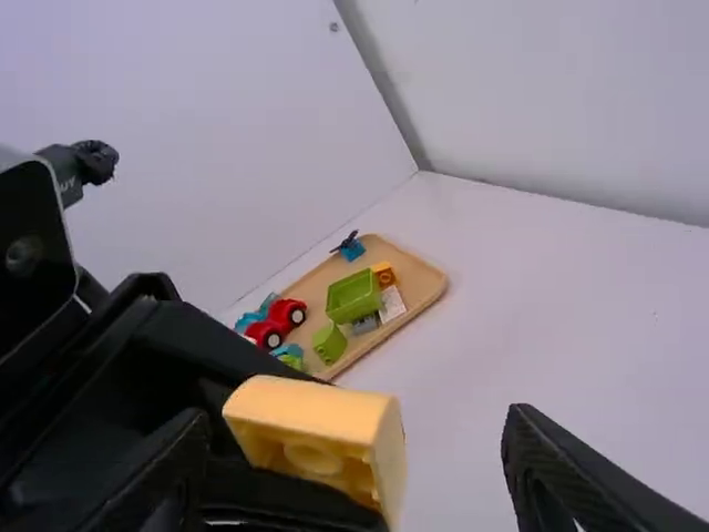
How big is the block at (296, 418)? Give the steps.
Actual size ≈ 4.1 cm
Opposite edges: (235, 390), (405, 468)
Size in the image = √((405 - 235)² + (468 - 390)²) = 187 px
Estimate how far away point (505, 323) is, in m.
0.423
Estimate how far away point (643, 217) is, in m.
0.443
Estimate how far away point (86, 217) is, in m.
0.689
